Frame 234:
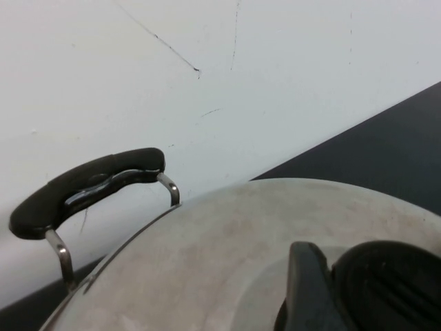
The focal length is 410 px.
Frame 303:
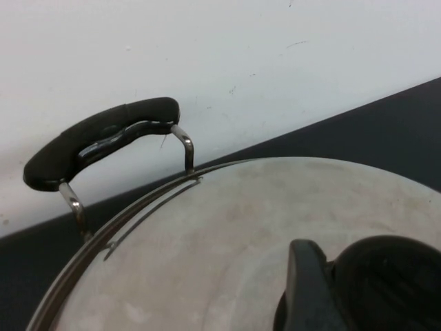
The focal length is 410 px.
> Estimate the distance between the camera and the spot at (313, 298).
approximately 3.2 in
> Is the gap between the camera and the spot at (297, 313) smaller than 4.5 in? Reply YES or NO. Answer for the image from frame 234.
YES
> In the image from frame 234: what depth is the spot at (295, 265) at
approximately 3.9 in
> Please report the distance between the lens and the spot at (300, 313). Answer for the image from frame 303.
approximately 3.0 in
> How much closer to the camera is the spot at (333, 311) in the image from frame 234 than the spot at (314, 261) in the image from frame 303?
0.8 in
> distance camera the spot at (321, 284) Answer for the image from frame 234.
approximately 3.4 in
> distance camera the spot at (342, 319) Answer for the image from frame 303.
approximately 2.9 in
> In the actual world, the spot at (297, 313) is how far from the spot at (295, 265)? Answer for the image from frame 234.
approximately 0.9 in
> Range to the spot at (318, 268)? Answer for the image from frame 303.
approximately 3.7 in
